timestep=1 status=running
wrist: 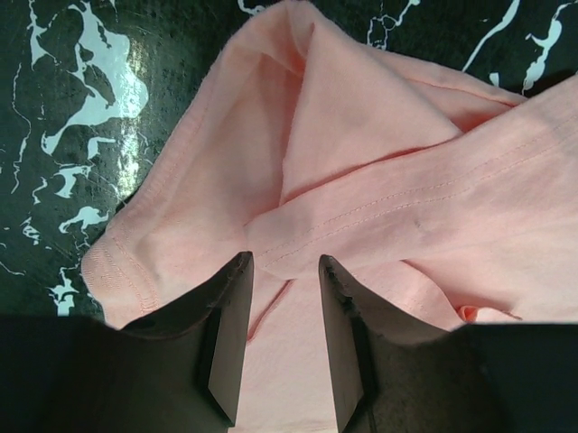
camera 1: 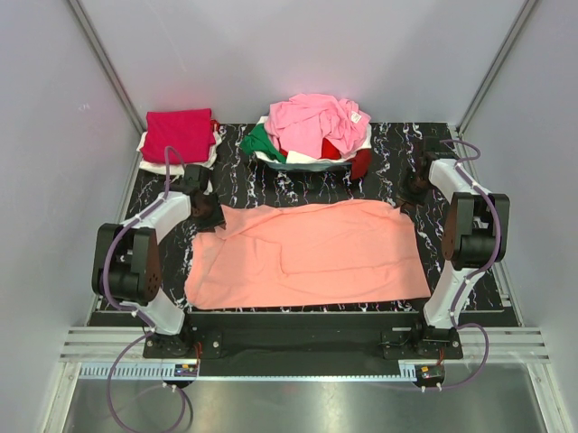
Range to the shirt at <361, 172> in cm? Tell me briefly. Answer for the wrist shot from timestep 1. Measured from the camera, the shirt at <361, 172> is 15.5cm away.
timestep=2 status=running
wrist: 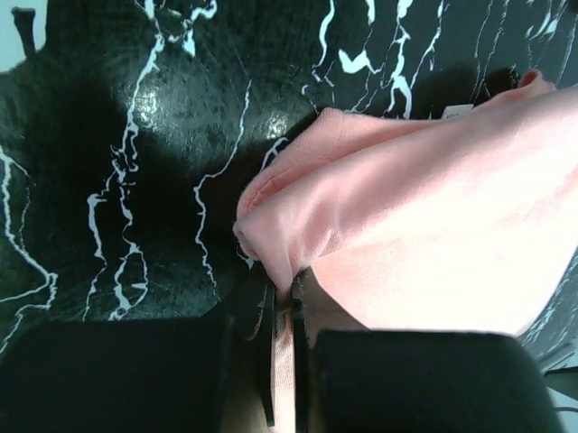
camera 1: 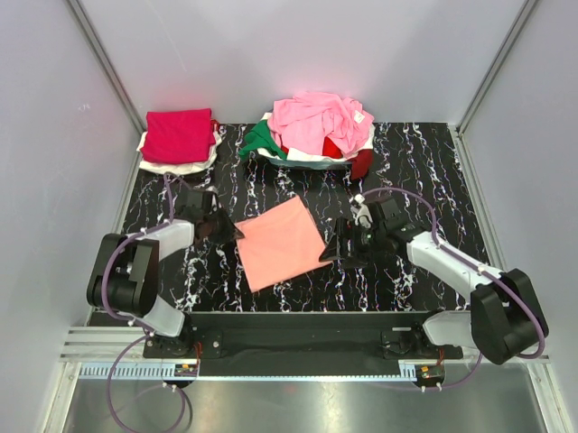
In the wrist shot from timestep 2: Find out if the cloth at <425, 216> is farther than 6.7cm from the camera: Yep.
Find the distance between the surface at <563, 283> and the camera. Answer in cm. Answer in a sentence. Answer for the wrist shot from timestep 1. The z-distance from the camera to the surface at <563, 283> is 23.5cm.
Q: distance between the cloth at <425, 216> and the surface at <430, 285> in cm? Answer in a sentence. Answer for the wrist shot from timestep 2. The direct distance between the cloth at <425, 216> and the surface at <430, 285> works out to 5.8cm.
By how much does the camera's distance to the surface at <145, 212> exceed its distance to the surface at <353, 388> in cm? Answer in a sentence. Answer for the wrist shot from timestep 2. The surface at <145, 212> is farther from the camera than the surface at <353, 388> by 7.8cm.
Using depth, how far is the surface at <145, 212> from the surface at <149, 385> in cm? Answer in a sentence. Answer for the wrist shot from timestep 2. The straight-line distance between the surface at <145, 212> and the surface at <149, 385> is 9.3cm.
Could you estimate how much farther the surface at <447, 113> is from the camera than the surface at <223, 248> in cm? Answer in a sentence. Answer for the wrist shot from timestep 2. Along the viewing axis, the surface at <447, 113> lies beyond the surface at <223, 248> by 4.1cm.
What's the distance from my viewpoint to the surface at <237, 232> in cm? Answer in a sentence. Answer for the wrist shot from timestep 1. The distance from the camera to the surface at <237, 232> is 16.9cm.
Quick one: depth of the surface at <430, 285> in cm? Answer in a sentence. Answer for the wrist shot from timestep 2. Seen from the camera, the surface at <430, 285> lies at a depth of 19.7cm.
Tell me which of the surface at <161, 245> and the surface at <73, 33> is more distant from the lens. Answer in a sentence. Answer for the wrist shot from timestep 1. Ranking the surface at <161, 245> and the surface at <73, 33> by depth, the farther comes out as the surface at <161, 245>.
